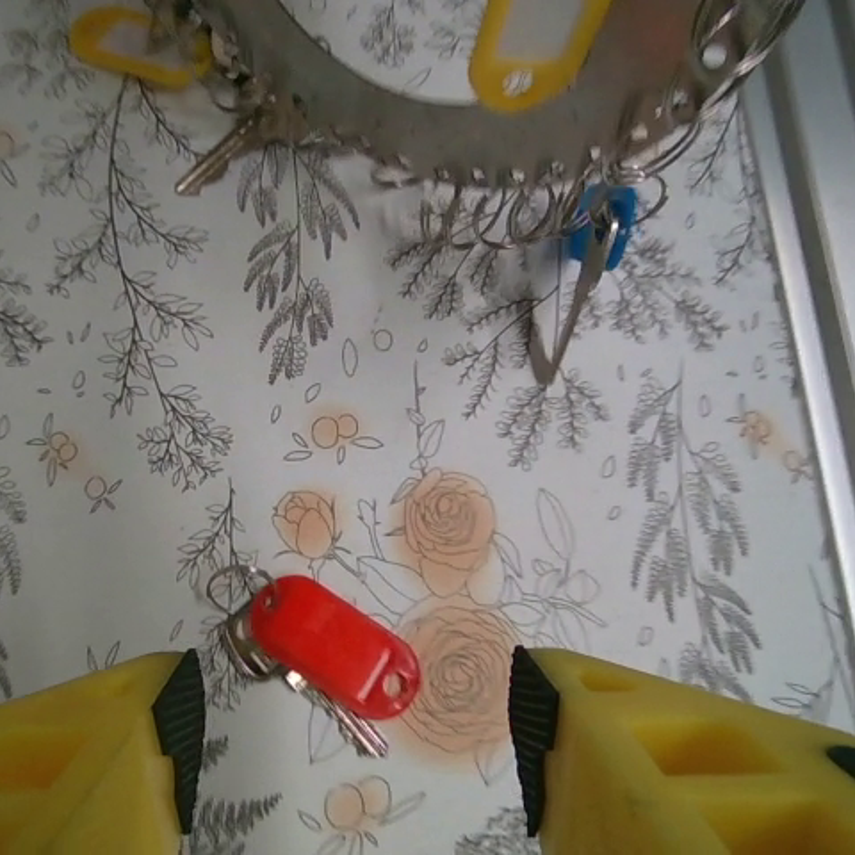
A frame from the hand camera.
Input: A vertical line sweeps across the photo from left to right. Which does it reach last, the small yellow-headed key at (535, 43) or the tiny red-headed key at (305, 624)?
Output: The small yellow-headed key.
Input: To bring the small yellow-headed key at (535, 43) toward the tiny red-headed key at (305, 624), should the gripper drag it rightward in the image?
Output: No.
Input: Scanning the photo bottom row first and moving up, which gets encountered earlier, the tiny red-headed key at (305, 624) or the small yellow-headed key at (535, 43)?
Output: The tiny red-headed key.
